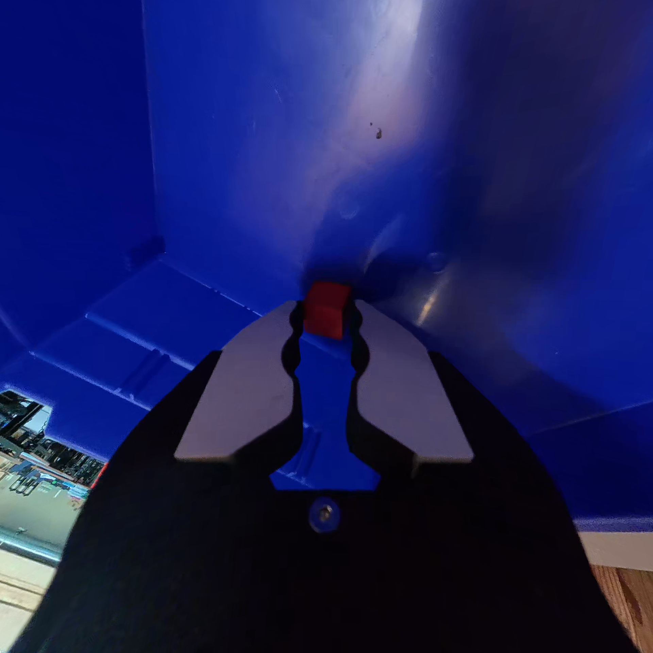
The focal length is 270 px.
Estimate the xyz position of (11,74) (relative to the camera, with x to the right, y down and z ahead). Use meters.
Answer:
(-0.083, -0.066, 0.072)

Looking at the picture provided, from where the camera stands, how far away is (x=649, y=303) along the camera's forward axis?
0.105 meters

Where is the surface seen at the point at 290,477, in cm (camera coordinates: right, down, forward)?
(-1.8, 7.7, 14.0)

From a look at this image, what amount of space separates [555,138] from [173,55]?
0.419 ft

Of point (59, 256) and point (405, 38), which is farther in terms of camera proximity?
point (59, 256)

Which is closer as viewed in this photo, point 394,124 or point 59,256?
point 394,124

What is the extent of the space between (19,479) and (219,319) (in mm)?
6155

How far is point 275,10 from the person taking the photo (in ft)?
0.266

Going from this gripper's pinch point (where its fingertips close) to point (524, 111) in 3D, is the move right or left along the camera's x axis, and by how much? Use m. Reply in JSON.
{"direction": "right", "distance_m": 0.058}

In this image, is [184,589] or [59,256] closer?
[184,589]

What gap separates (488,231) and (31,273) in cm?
17.6

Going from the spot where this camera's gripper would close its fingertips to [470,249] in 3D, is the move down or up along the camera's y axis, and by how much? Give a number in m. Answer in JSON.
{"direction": "up", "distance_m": 0.020}

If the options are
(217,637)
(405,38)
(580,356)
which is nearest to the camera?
(217,637)

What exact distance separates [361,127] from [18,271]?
0.135 metres

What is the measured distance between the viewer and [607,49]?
68 mm

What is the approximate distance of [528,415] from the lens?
0.170 meters

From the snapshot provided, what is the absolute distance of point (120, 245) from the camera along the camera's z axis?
0.138m

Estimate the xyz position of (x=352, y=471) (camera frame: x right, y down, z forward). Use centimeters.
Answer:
(1.4, 8.1, 15.3)

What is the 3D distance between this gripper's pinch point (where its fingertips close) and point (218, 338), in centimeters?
6.7

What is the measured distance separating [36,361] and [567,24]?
217 millimetres

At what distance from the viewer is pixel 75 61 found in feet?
0.270

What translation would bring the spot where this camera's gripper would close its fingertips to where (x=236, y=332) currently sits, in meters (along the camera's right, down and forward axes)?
(-0.055, 0.014, 0.023)

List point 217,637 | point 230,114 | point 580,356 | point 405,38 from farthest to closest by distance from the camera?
point 580,356, point 230,114, point 405,38, point 217,637

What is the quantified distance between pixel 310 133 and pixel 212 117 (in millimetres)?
40

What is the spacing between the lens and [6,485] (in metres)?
3.894

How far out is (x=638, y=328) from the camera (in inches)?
4.43

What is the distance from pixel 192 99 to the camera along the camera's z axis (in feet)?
0.337
